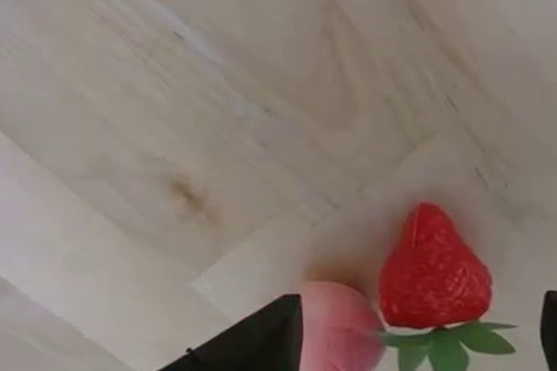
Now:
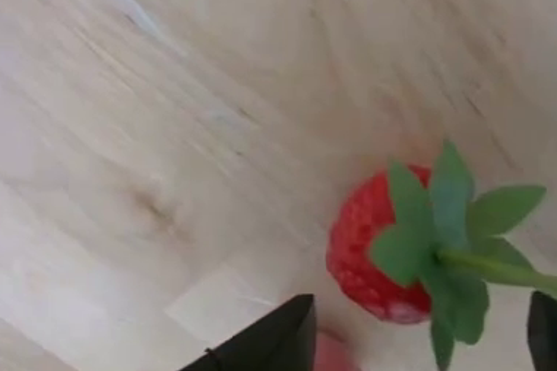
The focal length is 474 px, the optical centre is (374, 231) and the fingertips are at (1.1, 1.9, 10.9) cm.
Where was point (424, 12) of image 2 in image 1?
[415, 32]
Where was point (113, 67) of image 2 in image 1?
[160, 74]
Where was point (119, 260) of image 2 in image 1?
[151, 241]
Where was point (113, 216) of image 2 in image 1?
[149, 201]
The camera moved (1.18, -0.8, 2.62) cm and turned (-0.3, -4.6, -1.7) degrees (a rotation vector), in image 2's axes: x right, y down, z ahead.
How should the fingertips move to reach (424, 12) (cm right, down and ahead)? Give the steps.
Match in image 1: (415, 32)
Lens distortion: small
Without the rotation = (415, 32) rotated by (0.3, 4.6, 1.7) degrees = (460, 29)
Parallax in x = 460 - 424 = 36 px
Pixels from centre = 460 - 374 = 86 px
Depth = (focal length · move right - pixels from centre · move ahead) / parallax = (474 · 1.18 - 86 · 2.62) / 36 = (559.32 - 225.32) / 36 = 334 / 36 = 9.3 cm
Right of the camera = (x - centre x) · depth / focal length = (424 - 374) · 9.3 / 474 = 1.0 cm
Down from the camera = (y - centre y) · depth / focal length = (12 - 231) · 9.3 / 474 = -4.3 cm
Offset = (right, down, depth) - fingertips = (1.0, -4.3, 9.3) - (1.1, 1.9, 10.9) = (-0.1, -6.2, -1.6) cm
Between the fingers? no
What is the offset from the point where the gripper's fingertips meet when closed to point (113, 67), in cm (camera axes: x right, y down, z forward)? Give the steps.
Match in image 1: (160, 74)
Lens distortion: small
Without the rotation = (160, 74) rotated by (0.3, 4.6, 1.7) degrees = (209, 71)
Parallax in x = 209 - 113 = 96 px
Pixels from centre = 209 - 374 = -165 px
Depth = (focal length · move right - pixels from centre · move ahead) / parallax = (474 · 1.18 - (-165) · 2.62) / 96 = (559.32 - (-432.3)) / 96 = 991.62 / 96 = 10.3 cm
Right of the camera = (x - centre x) · depth / focal length = (113 - 374) · 10.3 / 474 = -5.7 cm
Down from the camera = (y - centre y) · depth / focal length = (67 - 231) · 10.3 / 474 = -3.6 cm
Offset = (right, down, depth) - fingertips = (-5.7, -3.6, 10.3) - (1.1, 1.9, 10.9) = (-6.8, -5.5, -0.6) cm
Between the fingers? no
